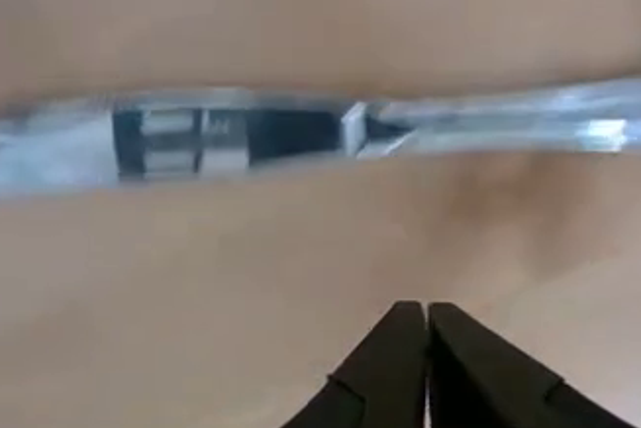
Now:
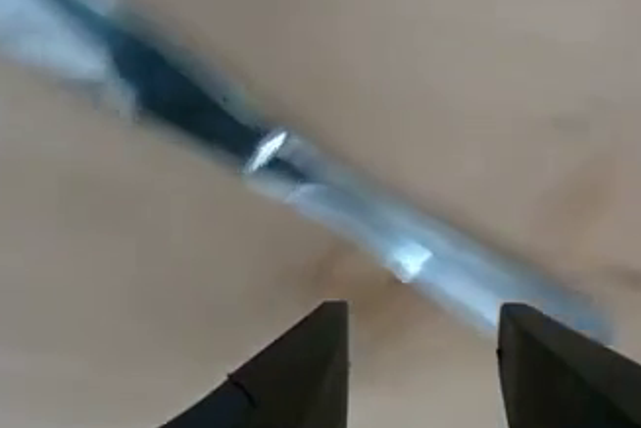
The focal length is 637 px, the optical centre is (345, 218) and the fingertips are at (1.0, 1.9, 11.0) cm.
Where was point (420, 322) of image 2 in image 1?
[594, 178]
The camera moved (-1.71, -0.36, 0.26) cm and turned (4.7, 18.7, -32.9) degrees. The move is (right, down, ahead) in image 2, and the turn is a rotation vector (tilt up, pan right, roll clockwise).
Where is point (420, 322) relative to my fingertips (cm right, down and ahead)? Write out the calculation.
Match in image 1: (594, 178)
Lens distortion: small
Corrected for the turn = (594, 178) rotated by (-4.7, -18.7, 32.9) degrees = (354, 306)
Disparity in x = 354 - 420 = -66 px
Pixels from centre = 354 - 345 = 9 px
Depth = (focal length · move right - pixels from centre · move ahead) / disparity = (637 · (-1.71) - 9 · 0.26) / (-66) = (-1089.27 - 2.34) / (-66) = -1091.61 / (-66) = 16.5 cm
Right of the camera = (x - centre x) · depth / focal length = (420 - 345) · 16.5 / 637 = 1.9 cm
Down from the camera = (y - centre y) · depth / focal length = (322 - 218) · 16.5 / 637 = 2.7 cm
Offset = (right, down, depth) - fingertips = (1.9, 2.7, 16.5) - (1.0, 1.9, 11.0) = (0.9, 0.8, 5.5) cm
Between the fingers? no
